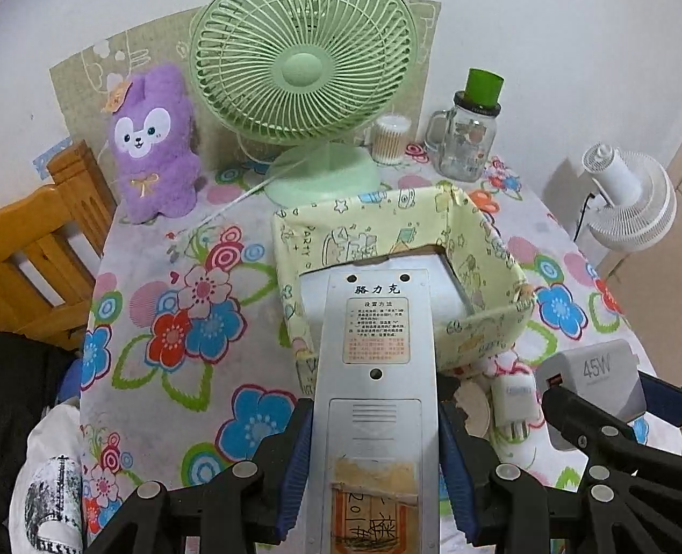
From the yellow cartoon-print box at (483, 334) to the small white plug at (514, 401) it is 83 mm.
The estimated depth of the yellow cartoon-print box at (483, 334) from the camera is 237 mm.
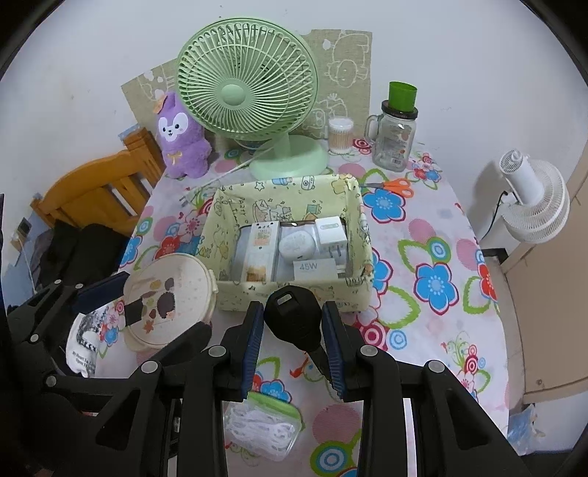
From the purple plush at (182, 138) to the green fan at (247, 92) it is 257 mm.
The estimated depth of the green fan at (247, 92) from the camera is 236 mm.
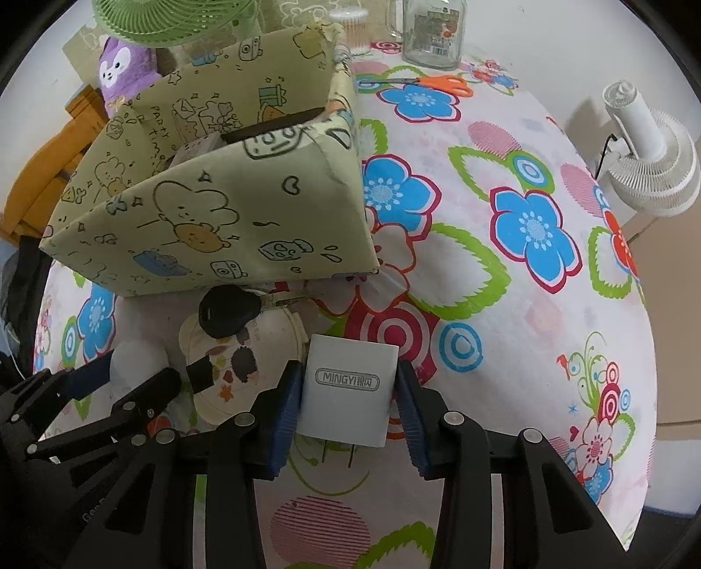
From the flat white rectangular charger plug at (348, 390) to the black-headed key at (228, 313) it is 79 mm.
The estimated depth of the black-headed key at (228, 313) from the camera is 138 mm.
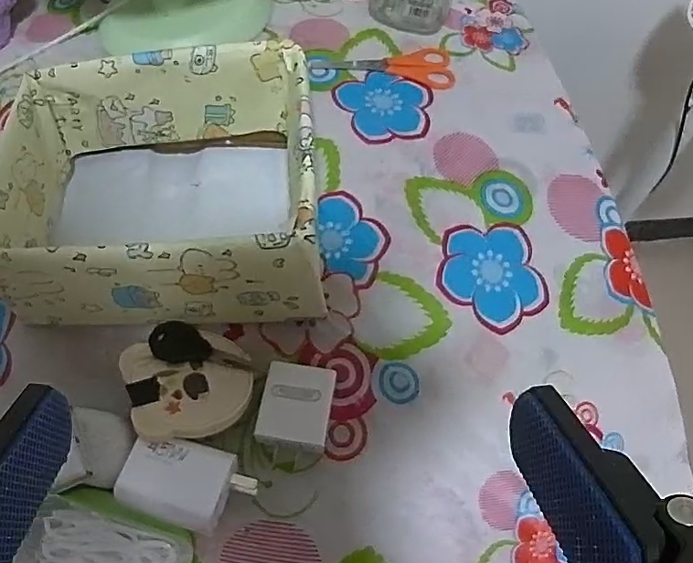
From the spot at pixel (125, 231) to the yellow patterned box at (148, 281) it is 107 mm.
The estimated depth of the smaller white adapter at (294, 405) from the camera is 309 mm.
